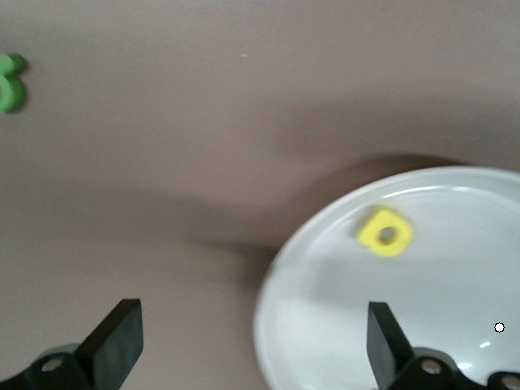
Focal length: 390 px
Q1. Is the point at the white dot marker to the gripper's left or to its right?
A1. right

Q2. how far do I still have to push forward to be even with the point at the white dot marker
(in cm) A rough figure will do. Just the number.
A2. 6

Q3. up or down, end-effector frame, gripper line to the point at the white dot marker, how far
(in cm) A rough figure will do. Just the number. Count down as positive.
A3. 4

